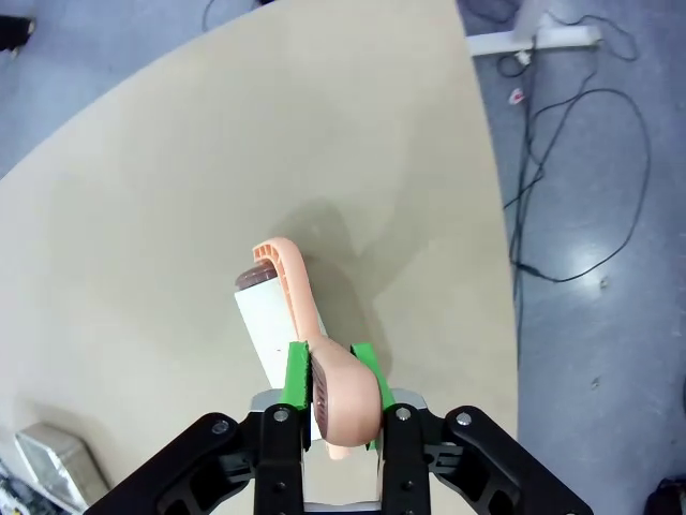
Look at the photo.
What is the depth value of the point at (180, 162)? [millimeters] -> 261
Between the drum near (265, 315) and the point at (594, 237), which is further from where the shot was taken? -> point at (594, 237)
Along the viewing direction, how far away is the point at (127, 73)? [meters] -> 1.282
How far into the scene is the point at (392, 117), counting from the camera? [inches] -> 8.3
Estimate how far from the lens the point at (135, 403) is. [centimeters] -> 34.2
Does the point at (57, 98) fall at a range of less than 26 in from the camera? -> No.
